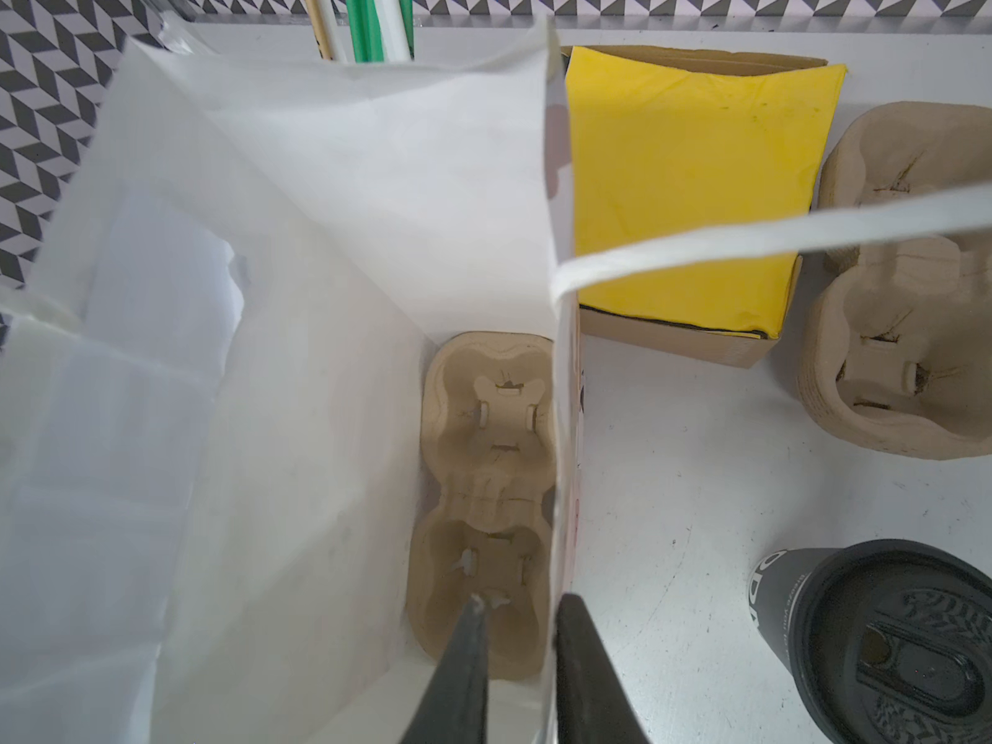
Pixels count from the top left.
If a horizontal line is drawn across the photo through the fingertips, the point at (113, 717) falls below it.
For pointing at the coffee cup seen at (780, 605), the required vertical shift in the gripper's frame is down.
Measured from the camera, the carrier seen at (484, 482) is 264 mm away.
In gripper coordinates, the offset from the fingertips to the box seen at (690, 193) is 146 mm to the right, 70 mm up and 280 mm forward.
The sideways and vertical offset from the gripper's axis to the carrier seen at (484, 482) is 8 mm to the left and 81 mm down.
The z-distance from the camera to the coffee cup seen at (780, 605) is 216 mm.
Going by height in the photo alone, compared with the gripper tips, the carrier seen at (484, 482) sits higher.
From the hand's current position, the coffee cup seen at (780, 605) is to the right.
